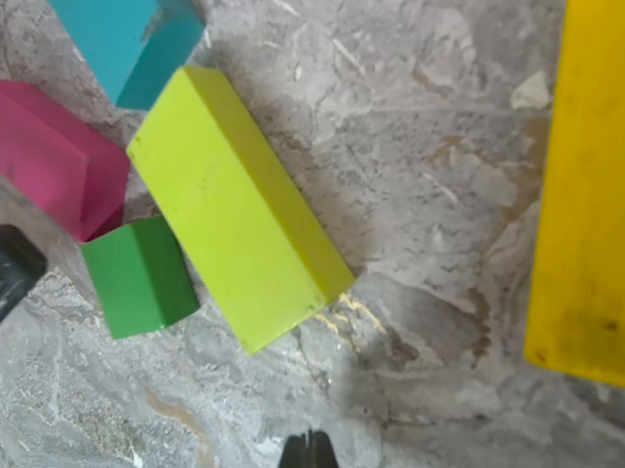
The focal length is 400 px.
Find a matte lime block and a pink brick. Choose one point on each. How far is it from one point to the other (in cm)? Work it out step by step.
Matte lime block: at (263, 254), depth ≈ 9.0 cm
Pink brick: at (56, 159), depth ≈ 12.4 cm
Gap in the image plane ≈ 7.3 cm
Depth gap = 12.4 - 9.0 = 3.4 cm
Total distance = sqrt(gap in the image plane^2 + depth gap^2) = sqrt(7.3^2 + 3.4^2) = 8.1 cm
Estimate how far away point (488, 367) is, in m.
0.086
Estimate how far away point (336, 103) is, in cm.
9.0
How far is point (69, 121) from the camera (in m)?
0.132
